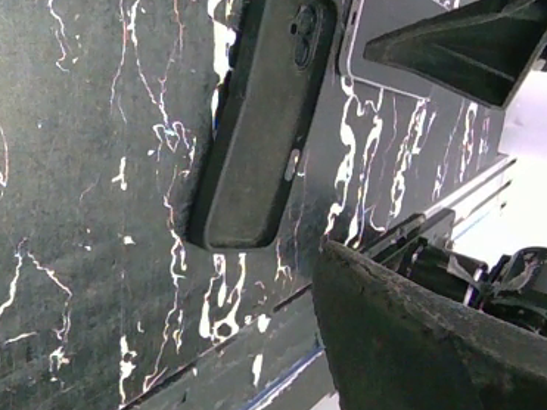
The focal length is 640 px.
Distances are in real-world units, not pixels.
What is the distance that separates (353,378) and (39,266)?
16.7cm

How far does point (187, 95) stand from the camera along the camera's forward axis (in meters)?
0.303

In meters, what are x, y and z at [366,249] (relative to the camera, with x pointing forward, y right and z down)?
(0.556, 0.073, 0.036)

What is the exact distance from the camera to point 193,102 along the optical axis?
30.8cm

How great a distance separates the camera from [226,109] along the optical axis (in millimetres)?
328

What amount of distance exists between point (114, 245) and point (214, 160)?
7.2cm

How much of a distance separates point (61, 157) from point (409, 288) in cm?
17.3

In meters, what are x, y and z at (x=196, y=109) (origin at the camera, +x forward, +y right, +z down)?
(0.312, -0.038, -0.047)

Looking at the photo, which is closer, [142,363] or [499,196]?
[142,363]

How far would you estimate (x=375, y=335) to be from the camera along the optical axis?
4.62 inches

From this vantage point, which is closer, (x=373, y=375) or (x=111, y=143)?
(x=373, y=375)

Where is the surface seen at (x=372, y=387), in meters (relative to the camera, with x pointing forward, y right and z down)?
(0.120, 0.016, 0.032)

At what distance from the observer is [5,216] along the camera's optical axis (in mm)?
231

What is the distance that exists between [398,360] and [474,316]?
13mm

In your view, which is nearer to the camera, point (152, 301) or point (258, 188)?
point (152, 301)

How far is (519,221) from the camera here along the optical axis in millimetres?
861

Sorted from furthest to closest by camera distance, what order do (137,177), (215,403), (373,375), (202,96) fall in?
(215,403), (202,96), (137,177), (373,375)

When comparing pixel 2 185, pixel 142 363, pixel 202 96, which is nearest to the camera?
pixel 2 185

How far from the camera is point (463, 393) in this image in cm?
9.0

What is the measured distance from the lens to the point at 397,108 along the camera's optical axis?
0.519 metres

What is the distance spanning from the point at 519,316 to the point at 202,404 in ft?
0.895

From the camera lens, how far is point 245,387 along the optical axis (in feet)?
1.471

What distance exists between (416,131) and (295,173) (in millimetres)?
207
